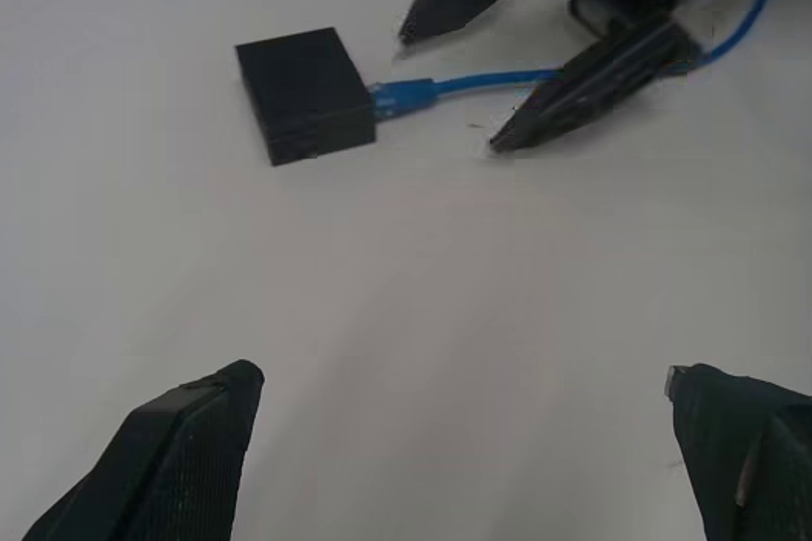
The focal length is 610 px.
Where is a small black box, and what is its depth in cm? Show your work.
Pixel: (312, 99)
Edges: (254, 106), (361, 80)
Span in the image = √((361 − 254)² + (106 − 80)²) = 110 px
Real span ≈ 4.2 cm
Distance from the camera = focal length × real span / span in the image = 610 × 4.2 / 110 = 23.3 cm
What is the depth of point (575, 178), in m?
0.233
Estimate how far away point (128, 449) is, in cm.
6.9
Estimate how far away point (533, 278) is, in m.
0.209
